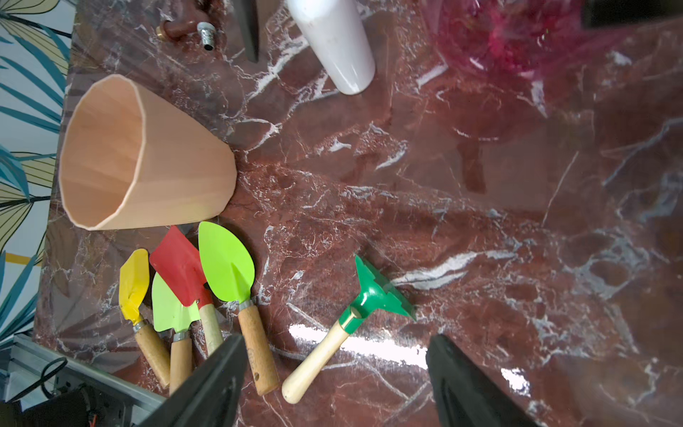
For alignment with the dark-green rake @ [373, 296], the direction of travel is right.
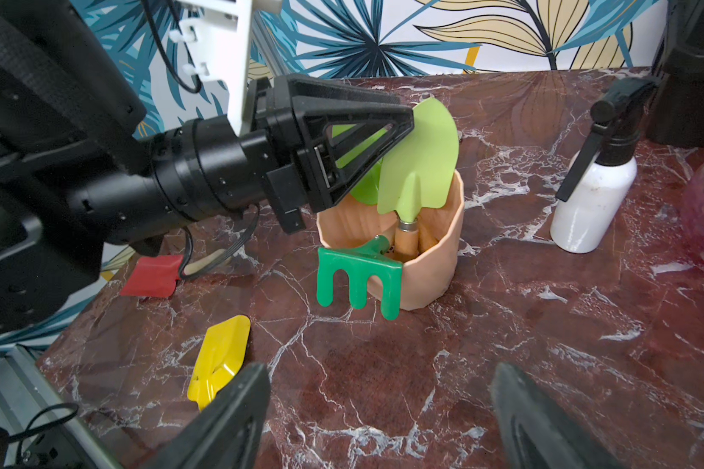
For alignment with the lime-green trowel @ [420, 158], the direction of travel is right.
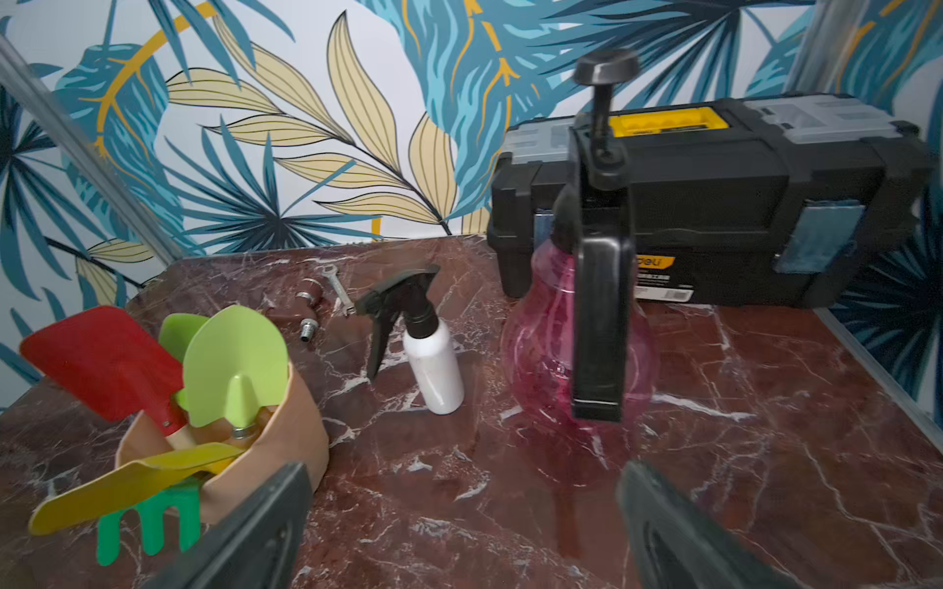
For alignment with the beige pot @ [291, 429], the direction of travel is left.
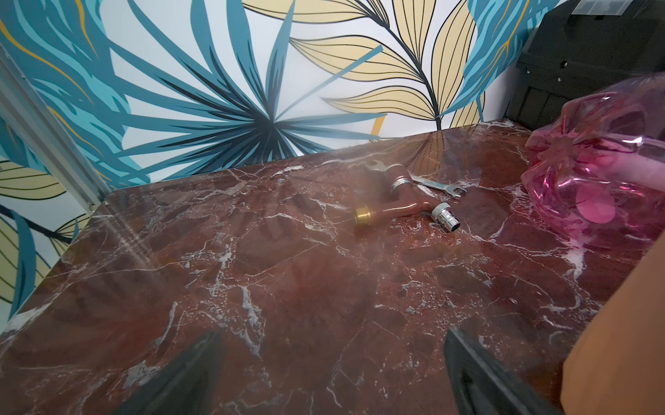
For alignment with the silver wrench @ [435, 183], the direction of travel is right.
